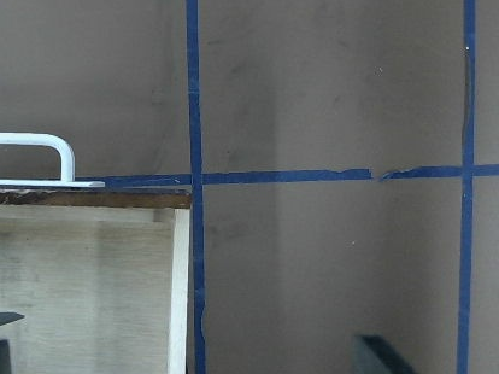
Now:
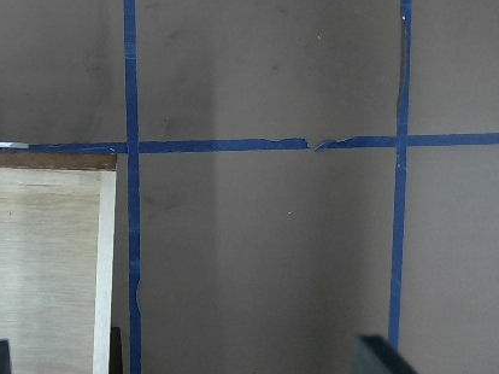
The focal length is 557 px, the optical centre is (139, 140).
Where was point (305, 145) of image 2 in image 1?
[368, 175]
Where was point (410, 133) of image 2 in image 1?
[476, 162]
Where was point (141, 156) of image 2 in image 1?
[205, 187]
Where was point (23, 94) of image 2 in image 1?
[91, 129]
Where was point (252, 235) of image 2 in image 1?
[316, 265]
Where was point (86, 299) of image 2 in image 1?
[158, 330]
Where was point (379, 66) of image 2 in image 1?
[442, 97]
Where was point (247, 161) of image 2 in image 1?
[310, 191]
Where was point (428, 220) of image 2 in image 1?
[497, 250]
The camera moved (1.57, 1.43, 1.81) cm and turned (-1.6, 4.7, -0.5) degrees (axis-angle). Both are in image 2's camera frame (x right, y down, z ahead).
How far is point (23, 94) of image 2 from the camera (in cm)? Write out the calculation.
Same point in image 1: (91, 129)
Lens distortion: small
Without the rotation = (91, 129) rotated by (1.6, -4.7, 0.5) degrees = (45, 113)
Shift in x = 45 - 23 = 22 px
Pixels from centre = 45 - 139 = -94 px
Depth = (focal length · move right - pixels from centre · move ahead) / shift = (557 · 1.57 - (-94) · 1.81) / 22 = (874.49 - (-170.14)) / 22 = 1044.63 / 22 = 47.5 cm
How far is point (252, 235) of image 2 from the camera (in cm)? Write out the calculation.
Same point in image 1: (316, 265)
Lens distortion: small
Without the rotation = (316, 265) rotated by (1.6, -4.7, 0.5) degrees = (265, 247)
Shift in x = 265 - 252 = 13 px
Pixels from centre = 265 - 139 = 126 px
Depth = (focal length · move right - pixels from centre · move ahead) / shift = (557 · 1.57 - 126 · 1.81) / 13 = (874.49 - 228.06) / 13 = 646.43 / 13 = 49.7 cm
